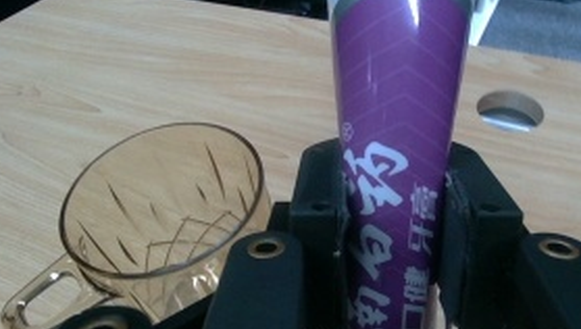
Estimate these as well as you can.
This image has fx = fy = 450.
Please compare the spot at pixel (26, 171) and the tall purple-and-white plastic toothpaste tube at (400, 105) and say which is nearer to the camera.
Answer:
the tall purple-and-white plastic toothpaste tube at (400, 105)
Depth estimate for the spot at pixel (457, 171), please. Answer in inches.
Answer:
3.4 inches
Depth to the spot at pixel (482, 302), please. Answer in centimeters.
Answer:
7.6 centimeters
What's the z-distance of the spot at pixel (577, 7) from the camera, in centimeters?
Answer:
156.3 centimeters
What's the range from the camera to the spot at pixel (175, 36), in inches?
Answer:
18.9 inches
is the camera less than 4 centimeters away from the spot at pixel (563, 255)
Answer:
no
